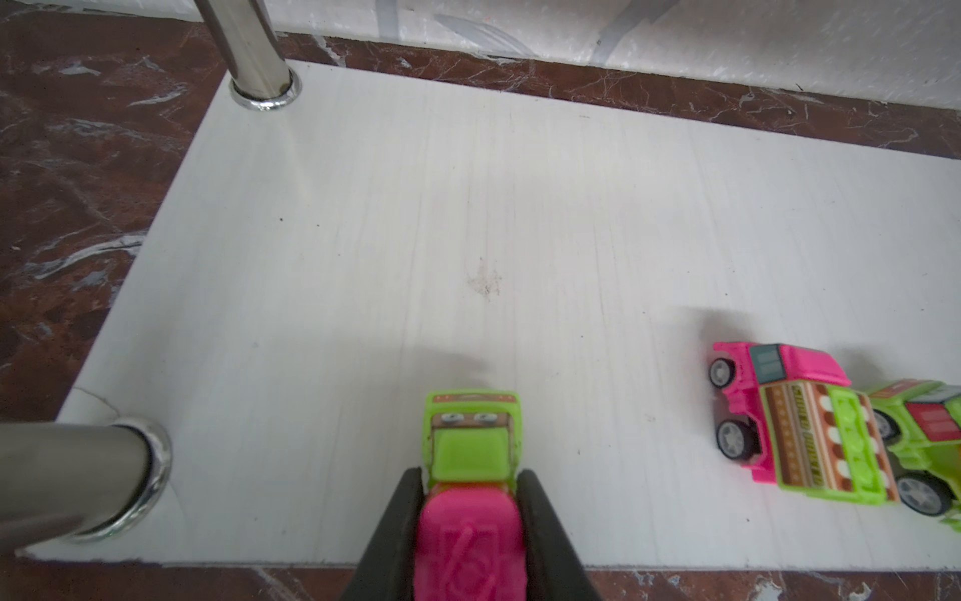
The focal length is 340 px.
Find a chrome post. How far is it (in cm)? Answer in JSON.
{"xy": [265, 86], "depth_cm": 15.3}
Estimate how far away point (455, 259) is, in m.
0.14
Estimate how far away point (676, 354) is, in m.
0.14
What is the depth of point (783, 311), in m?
0.15
